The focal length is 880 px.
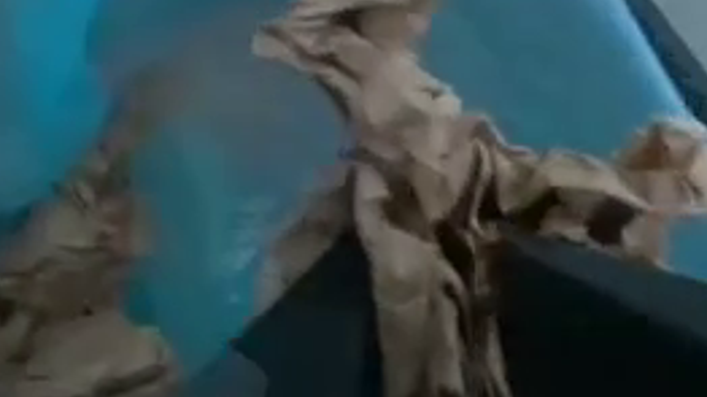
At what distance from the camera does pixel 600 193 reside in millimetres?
111

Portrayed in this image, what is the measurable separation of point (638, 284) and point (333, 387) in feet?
0.098

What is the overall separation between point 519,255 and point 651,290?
2.2cm

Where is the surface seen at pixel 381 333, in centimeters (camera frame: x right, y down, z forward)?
(0.3, 1.5, 9.9)

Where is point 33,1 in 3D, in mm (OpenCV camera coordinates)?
(-64, -39, 171)

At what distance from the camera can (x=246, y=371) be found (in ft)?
0.237

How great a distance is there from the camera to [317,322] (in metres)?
0.081

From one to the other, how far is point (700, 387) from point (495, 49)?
0.504 feet

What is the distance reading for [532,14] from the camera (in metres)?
0.204

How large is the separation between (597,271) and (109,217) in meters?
0.199

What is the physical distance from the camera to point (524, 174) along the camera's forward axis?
0.365 feet

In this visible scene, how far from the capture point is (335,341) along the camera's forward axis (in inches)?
3.09

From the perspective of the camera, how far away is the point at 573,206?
0.365ft

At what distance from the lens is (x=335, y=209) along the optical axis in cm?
11.0

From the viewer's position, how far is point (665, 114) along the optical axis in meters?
0.198

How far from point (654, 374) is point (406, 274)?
0.035m

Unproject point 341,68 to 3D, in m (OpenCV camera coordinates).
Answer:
(-0.002, -0.017, 0.112)
